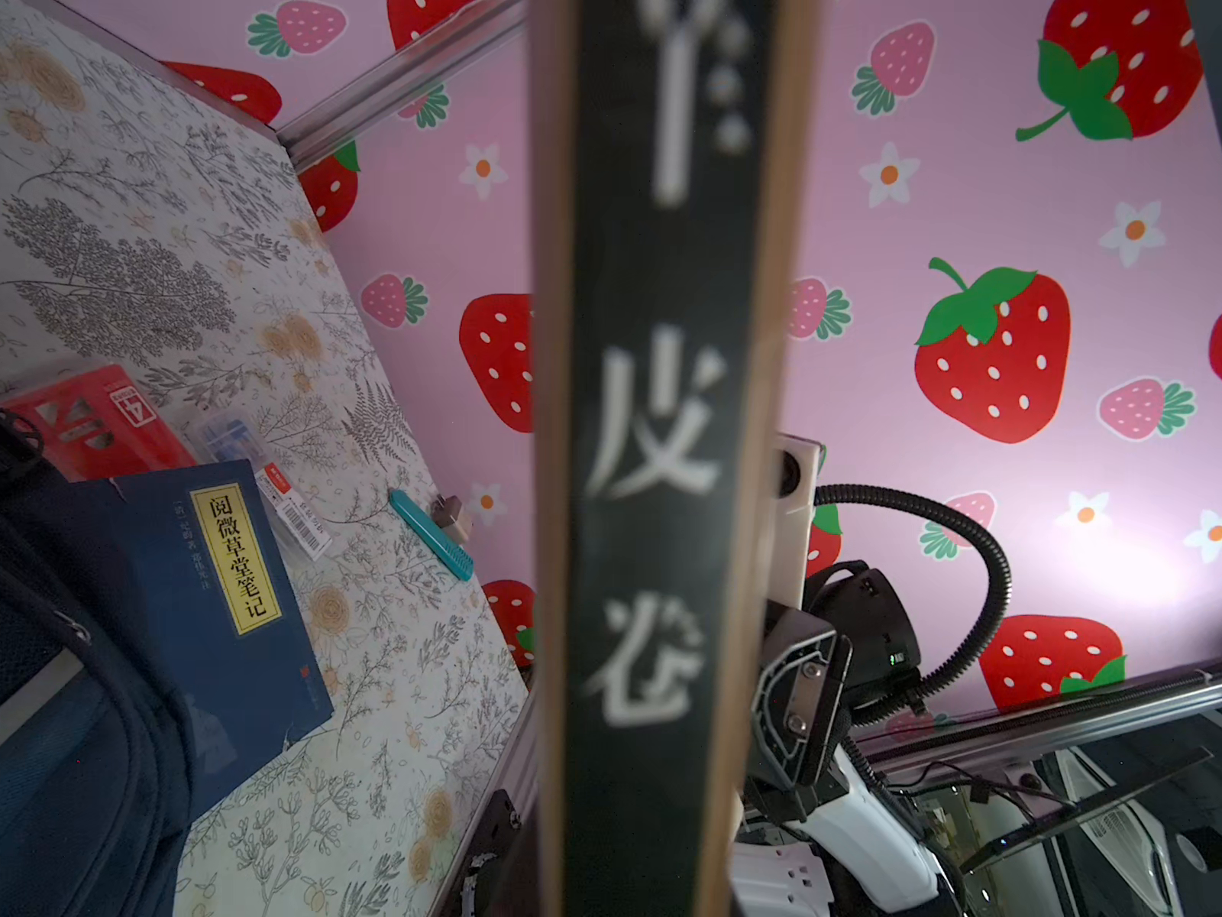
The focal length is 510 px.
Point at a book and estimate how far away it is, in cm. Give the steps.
Location: (185, 517)
Endpoints: (161, 471), (266, 762)
Span in the image = sqrt((266 - 161)^2 + (762 - 471)^2) = 309 px
True span ≈ 18.3 cm
Distance = focal length * true span / span in the image = 510 * 18.3 / 309 = 30.2 cm
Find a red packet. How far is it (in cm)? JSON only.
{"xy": [98, 422], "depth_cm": 30.5}
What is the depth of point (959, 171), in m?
0.573
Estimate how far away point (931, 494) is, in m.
0.639
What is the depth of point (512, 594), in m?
0.747
